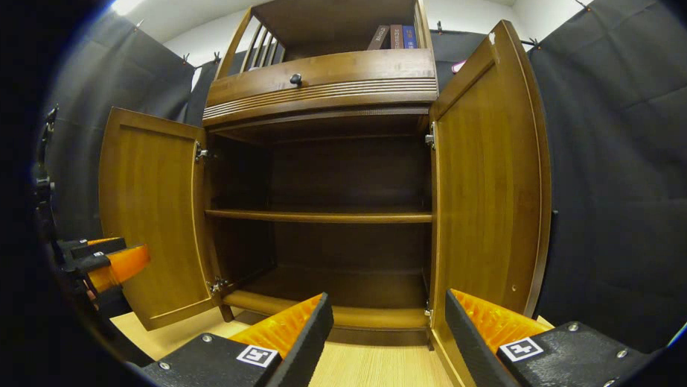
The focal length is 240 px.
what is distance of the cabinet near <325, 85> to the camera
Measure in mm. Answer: 458
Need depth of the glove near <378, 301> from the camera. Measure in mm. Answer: Not in this picture.
